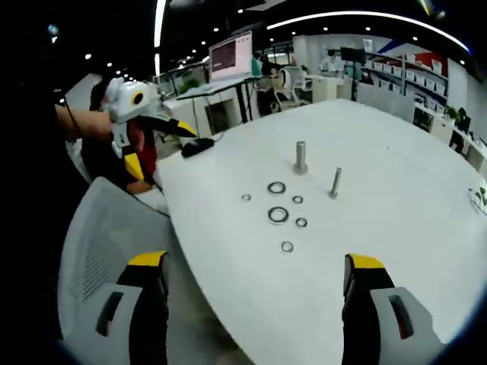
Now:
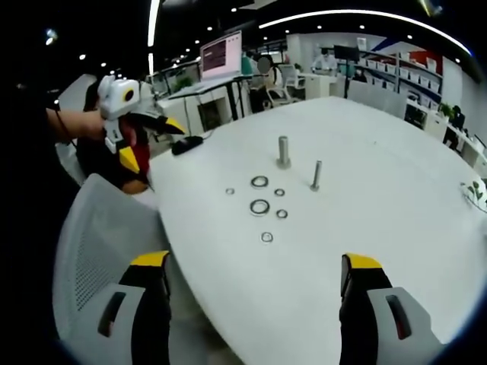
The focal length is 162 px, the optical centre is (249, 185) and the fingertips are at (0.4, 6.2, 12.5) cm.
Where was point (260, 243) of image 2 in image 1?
[279, 253]
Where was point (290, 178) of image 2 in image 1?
[307, 184]
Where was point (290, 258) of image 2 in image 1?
[310, 266]
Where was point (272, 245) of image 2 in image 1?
[292, 255]
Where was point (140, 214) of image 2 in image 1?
[149, 218]
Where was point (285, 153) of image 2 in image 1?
[302, 159]
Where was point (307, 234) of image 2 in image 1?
[327, 242]
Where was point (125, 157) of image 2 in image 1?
[131, 166]
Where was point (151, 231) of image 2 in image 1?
[162, 236]
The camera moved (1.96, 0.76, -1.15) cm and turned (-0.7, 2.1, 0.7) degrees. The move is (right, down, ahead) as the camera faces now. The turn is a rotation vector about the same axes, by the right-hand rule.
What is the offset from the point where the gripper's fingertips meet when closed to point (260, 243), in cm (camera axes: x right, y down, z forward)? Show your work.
In image 1: (279, 253)
Lens distortion: too large to triangulate
Depth by eye ≈ 21.3 cm
Right of the camera ≈ 1.5 cm
Down from the camera ≈ 8.1 cm
From the fingertips = (right, down, depth) - fingertips = (1.5, 8.1, 21.3) - (0.4, 6.2, 12.5) = (1.1, 1.9, 8.8) cm
Between the fingers? no
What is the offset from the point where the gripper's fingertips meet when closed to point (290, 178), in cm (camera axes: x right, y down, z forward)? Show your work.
In image 1: (307, 184)
Lens distortion: too large to triangulate
Depth by eye ≈ 30.6 cm
Right of the camera ≈ 8.0 cm
Down from the camera ≈ -1.4 cm
From the fingertips = (right, down, depth) - fingertips = (8.0, -1.4, 30.6) - (0.4, 6.2, 12.5) = (7.6, -7.6, 18.1) cm
Between the fingers? no
